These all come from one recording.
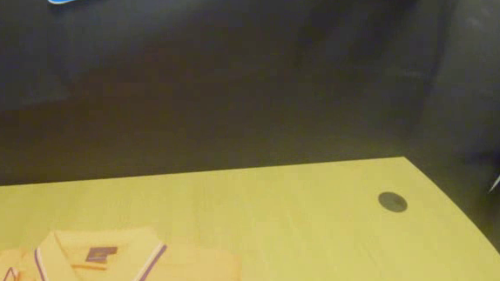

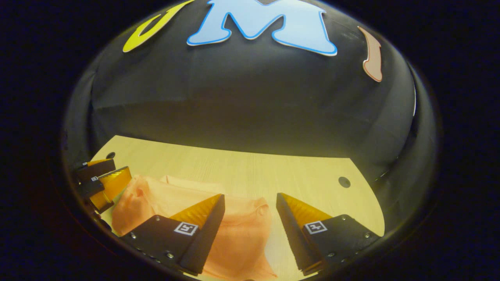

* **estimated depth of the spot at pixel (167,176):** 258 mm
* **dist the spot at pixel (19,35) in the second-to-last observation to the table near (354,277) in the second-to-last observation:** 610 mm
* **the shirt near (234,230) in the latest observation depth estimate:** 173 mm
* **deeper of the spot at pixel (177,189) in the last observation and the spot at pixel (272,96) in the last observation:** The spot at pixel (272,96) in the last observation
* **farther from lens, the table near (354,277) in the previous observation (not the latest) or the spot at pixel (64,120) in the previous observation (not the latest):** The spot at pixel (64,120) in the previous observation (not the latest)
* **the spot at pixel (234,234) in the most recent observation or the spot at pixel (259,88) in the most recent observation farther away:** The spot at pixel (259,88) in the most recent observation
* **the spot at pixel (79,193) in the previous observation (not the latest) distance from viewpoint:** 397 mm
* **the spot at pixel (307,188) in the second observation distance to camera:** 293 mm
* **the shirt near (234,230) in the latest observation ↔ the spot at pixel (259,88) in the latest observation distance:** 338 mm
